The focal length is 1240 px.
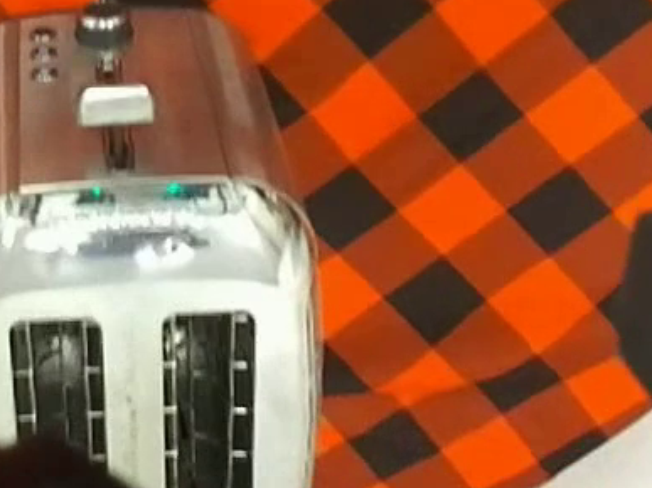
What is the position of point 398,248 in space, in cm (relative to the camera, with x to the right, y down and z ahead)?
(3.7, 0.1, 69.8)

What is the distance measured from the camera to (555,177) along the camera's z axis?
2.269 ft

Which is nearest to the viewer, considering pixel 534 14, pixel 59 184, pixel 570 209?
pixel 59 184

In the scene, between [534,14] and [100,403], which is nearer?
[100,403]

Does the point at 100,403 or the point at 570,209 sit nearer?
the point at 100,403

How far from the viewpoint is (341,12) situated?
0.622 meters

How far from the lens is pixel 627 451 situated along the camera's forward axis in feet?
2.879

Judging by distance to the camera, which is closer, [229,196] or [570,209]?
[229,196]

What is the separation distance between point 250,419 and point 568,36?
0.897 ft

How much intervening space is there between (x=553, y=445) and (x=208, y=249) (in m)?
0.377

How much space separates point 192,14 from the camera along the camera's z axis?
1.911 feet

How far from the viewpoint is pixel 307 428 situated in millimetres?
509

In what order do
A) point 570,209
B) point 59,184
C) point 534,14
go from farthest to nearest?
point 570,209 > point 534,14 > point 59,184

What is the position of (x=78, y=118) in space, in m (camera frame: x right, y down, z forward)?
(-0.097, -0.049, 0.485)

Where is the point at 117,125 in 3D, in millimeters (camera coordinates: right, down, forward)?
(-83, -47, 494)

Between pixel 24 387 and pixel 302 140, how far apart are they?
229 mm

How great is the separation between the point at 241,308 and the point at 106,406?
70 mm

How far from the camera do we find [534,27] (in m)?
0.645

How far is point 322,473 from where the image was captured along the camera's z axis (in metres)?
0.770

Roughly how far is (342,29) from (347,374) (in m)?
0.211

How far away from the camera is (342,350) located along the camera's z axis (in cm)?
72.6

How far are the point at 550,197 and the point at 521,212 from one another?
0.054 feet

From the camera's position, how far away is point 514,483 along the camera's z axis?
2.616ft
